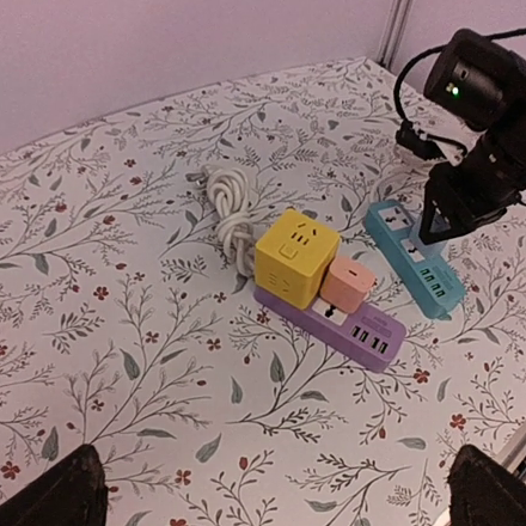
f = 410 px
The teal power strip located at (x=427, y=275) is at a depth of 17.3 inches.
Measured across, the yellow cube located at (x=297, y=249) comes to 2.6 inches.
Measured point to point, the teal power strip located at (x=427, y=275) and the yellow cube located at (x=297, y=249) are 6.9 inches apart.
